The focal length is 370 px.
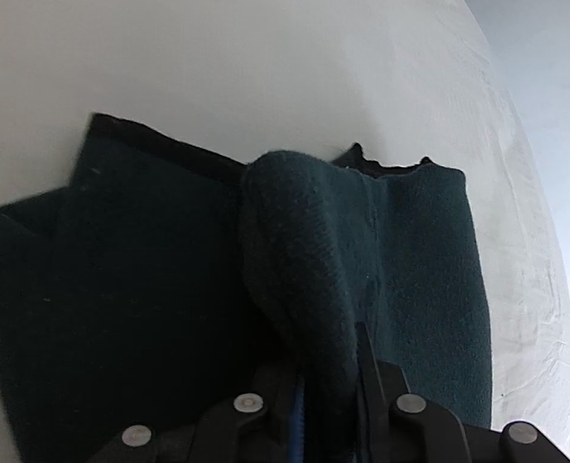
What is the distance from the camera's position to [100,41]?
179 mm

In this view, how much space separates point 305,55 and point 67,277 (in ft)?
0.842

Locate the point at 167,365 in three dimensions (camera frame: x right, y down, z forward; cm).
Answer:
(-5.0, 5.5, 14.3)

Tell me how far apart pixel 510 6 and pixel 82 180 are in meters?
2.599

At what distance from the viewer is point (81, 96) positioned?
16.5 cm

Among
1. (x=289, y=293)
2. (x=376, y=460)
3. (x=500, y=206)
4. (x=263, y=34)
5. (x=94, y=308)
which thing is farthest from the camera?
(x=500, y=206)

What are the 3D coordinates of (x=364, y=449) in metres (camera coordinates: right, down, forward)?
(0.016, 0.046, 0.068)

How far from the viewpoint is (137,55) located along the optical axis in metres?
0.193

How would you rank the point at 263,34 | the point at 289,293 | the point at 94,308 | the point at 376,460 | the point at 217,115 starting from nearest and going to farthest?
the point at 376,460, the point at 289,293, the point at 94,308, the point at 217,115, the point at 263,34

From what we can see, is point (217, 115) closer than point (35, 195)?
No

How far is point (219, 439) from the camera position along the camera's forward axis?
6.8 centimetres

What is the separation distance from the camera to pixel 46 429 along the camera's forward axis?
0.105 meters

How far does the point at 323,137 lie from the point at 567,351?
2.323 feet

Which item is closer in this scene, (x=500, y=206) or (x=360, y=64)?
(x=360, y=64)

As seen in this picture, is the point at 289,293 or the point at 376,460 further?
the point at 289,293

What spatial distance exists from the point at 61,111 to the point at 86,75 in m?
0.027

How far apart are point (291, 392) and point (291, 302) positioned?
0.082ft

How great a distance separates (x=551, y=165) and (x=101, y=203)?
6.375ft

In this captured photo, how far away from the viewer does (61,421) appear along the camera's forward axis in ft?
0.361

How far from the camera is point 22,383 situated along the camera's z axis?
10.6cm

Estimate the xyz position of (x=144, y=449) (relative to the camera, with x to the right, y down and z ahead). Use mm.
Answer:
(-30, 44, 63)

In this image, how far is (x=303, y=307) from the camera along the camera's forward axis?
0.328 feet

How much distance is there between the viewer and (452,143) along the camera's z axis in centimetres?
44.6
